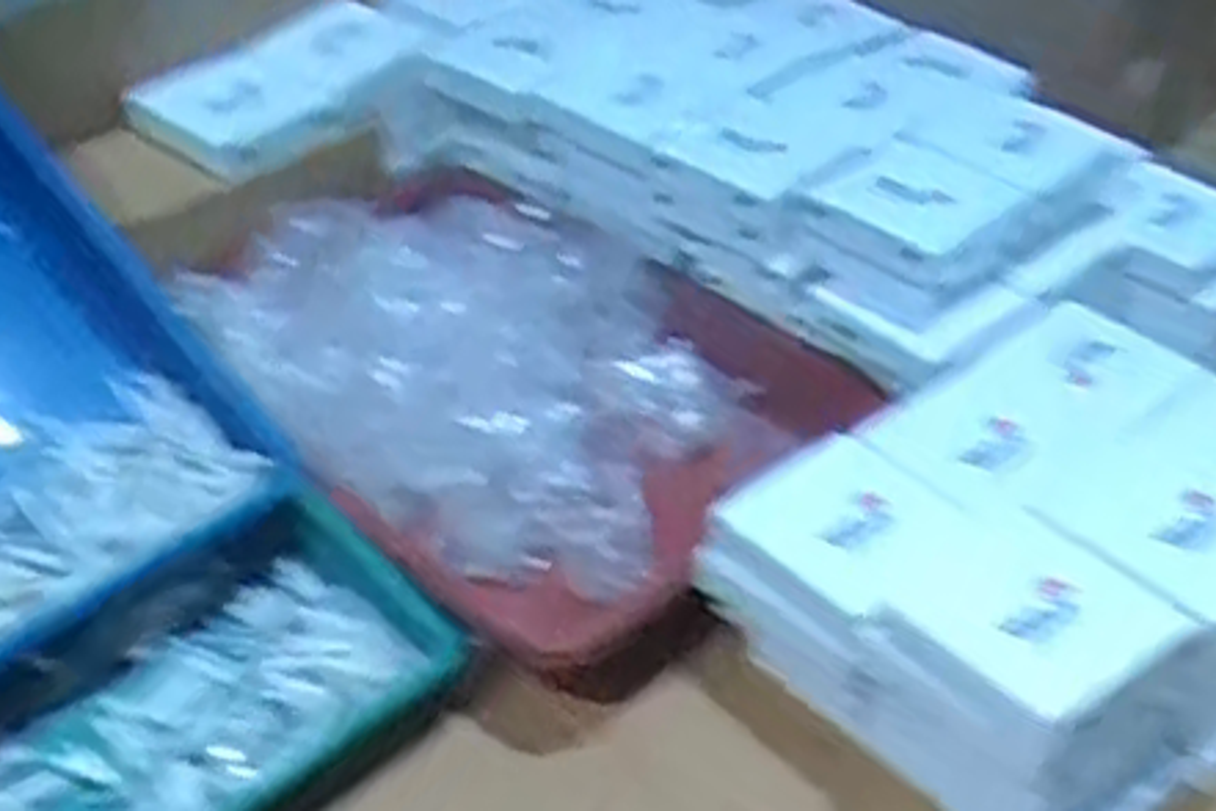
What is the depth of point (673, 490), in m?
0.75
